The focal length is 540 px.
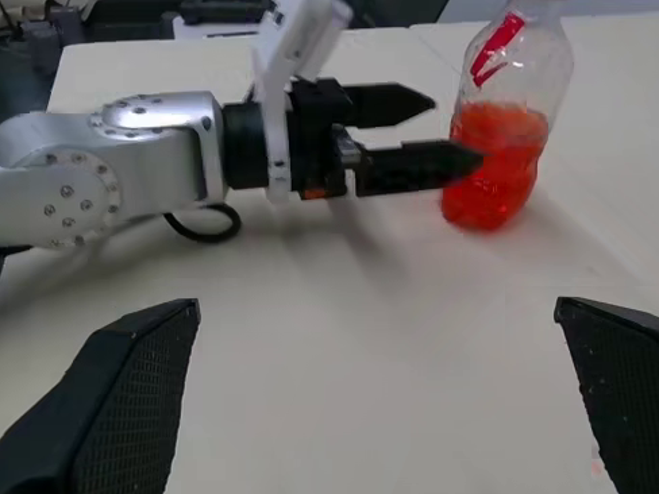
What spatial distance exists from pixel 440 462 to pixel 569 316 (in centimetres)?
15.4

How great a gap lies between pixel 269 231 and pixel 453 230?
120mm

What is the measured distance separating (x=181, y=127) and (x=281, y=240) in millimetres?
97

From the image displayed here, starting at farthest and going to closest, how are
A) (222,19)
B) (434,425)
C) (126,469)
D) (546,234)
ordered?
(222,19) > (546,234) > (434,425) > (126,469)

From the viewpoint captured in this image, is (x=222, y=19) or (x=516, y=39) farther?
(x=222, y=19)

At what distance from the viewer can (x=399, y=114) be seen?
1.090 ft

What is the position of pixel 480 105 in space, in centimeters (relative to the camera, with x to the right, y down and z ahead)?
(8.3, -7.8, 29.6)

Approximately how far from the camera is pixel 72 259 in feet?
1.033

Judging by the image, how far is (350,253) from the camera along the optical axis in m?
0.331

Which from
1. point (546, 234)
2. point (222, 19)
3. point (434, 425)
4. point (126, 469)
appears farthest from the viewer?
point (222, 19)

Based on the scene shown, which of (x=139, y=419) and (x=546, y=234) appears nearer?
(x=139, y=419)

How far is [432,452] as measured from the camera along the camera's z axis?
233 mm

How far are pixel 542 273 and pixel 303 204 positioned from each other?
16.0 centimetres

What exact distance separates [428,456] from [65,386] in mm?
197

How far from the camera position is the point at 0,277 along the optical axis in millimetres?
301

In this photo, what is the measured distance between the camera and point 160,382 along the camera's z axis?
0.082m

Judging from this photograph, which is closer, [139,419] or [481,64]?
[139,419]

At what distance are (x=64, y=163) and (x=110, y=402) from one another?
213 mm

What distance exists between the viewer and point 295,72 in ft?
0.876

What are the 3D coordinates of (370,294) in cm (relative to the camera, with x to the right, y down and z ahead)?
(2.4, 2.8, 30.6)

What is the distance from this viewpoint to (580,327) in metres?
0.095

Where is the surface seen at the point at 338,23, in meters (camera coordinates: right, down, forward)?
(0.004, -0.108, 0.259)

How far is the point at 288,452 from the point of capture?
0.230 metres
